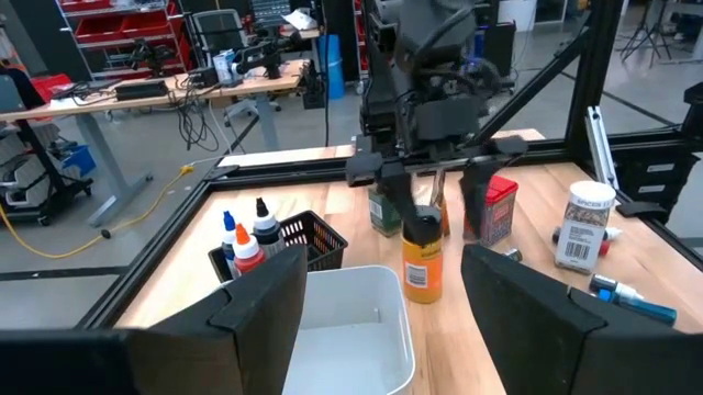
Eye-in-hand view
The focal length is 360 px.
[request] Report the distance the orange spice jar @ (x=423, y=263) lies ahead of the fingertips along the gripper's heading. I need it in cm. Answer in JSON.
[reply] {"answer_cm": 24.8}
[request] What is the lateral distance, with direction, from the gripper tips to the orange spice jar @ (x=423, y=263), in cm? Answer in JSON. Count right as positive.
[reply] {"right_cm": 6.5}
